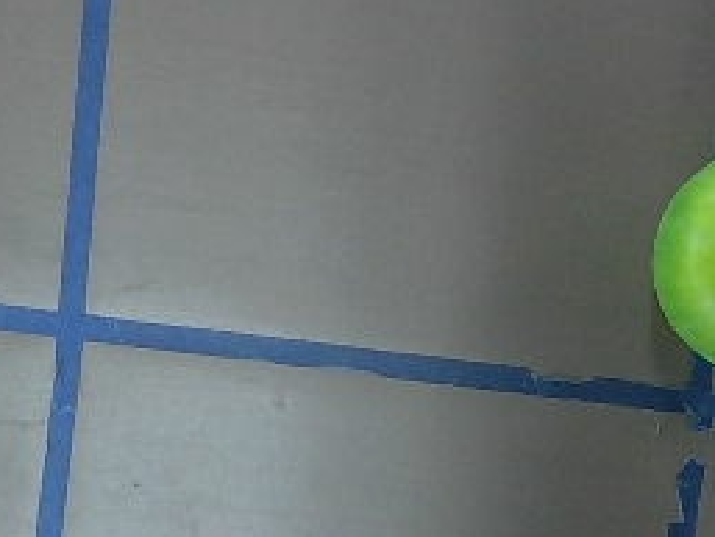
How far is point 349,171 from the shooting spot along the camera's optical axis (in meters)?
0.485

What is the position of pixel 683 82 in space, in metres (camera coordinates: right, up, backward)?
(0.120, 0.068, -0.482)

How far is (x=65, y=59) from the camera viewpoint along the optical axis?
1.588ft

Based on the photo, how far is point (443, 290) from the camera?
19.13 inches

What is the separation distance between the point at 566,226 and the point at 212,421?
5.99 inches

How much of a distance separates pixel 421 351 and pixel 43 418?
0.482 ft

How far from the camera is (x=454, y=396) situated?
1.599 feet

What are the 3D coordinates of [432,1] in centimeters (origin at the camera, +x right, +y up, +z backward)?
(2.8, 9.8, -48.2)

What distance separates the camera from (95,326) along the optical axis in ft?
1.600

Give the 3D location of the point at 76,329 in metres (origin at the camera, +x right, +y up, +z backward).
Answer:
(-0.107, -0.023, -0.488)

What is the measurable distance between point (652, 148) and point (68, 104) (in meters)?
0.218

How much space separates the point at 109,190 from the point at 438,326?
0.134m

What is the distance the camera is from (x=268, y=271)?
0.486 meters

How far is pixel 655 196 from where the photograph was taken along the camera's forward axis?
19.07 inches

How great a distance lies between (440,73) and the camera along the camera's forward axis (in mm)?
483

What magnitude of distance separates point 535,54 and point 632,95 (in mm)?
39

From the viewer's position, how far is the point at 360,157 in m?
0.484

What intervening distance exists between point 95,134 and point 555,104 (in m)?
0.171
